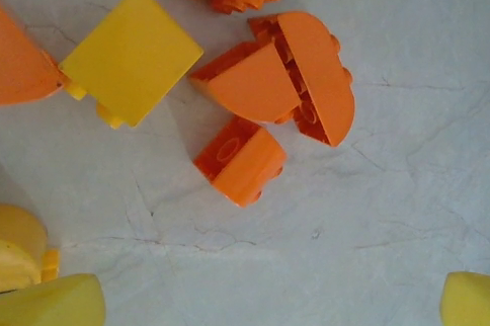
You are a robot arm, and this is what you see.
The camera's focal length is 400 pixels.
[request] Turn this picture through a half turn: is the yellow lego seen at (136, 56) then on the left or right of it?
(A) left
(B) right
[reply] B
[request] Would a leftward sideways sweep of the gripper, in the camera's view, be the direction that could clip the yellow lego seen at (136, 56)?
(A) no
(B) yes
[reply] B
